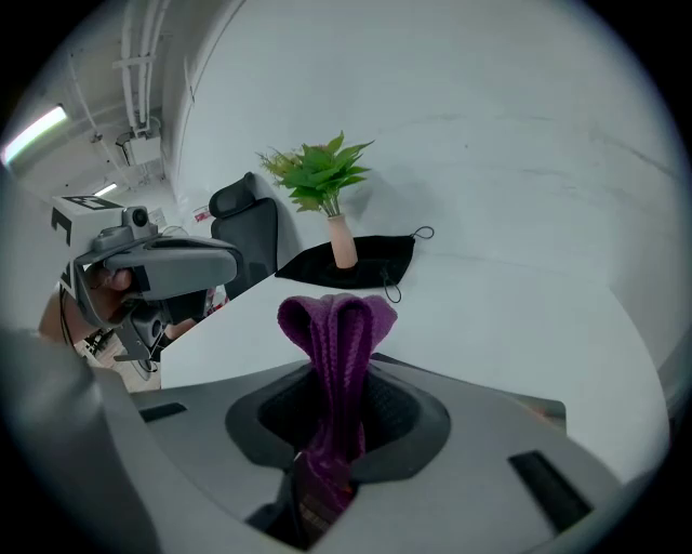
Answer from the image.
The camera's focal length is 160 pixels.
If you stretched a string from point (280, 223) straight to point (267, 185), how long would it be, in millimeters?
My estimate is 176 millimeters.
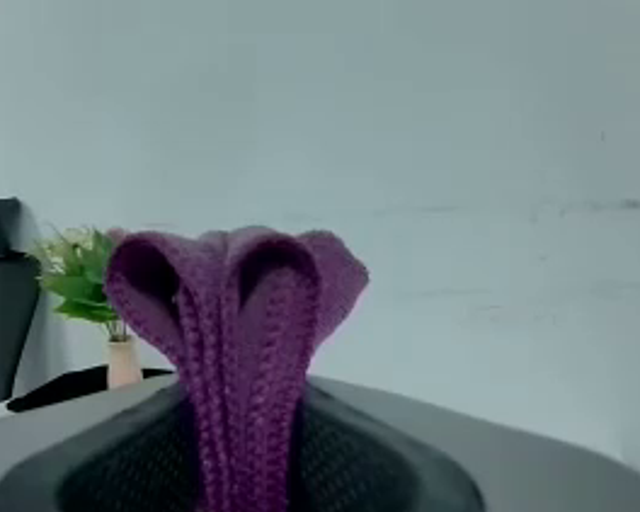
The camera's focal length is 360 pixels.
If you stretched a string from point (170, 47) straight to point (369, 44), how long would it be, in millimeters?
My estimate is 369 millimeters.
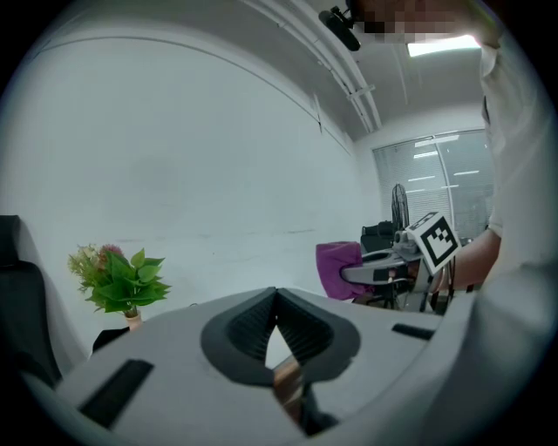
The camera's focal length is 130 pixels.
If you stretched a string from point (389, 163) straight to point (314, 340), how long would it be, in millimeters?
My estimate is 2594 millimeters.
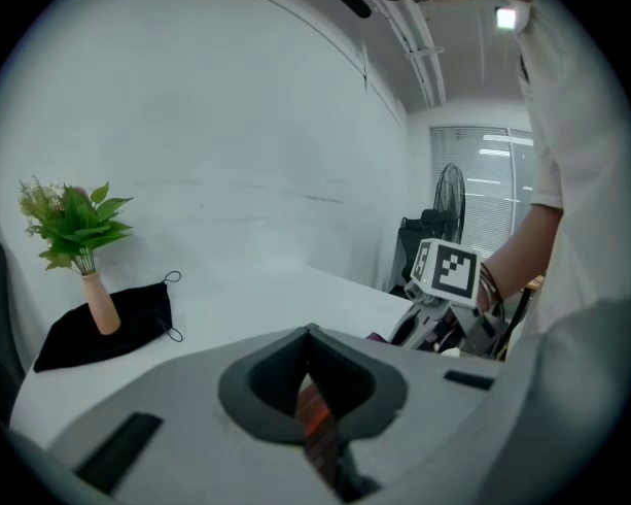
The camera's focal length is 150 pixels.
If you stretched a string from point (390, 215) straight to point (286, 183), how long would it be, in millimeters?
My estimate is 1230 millimeters.
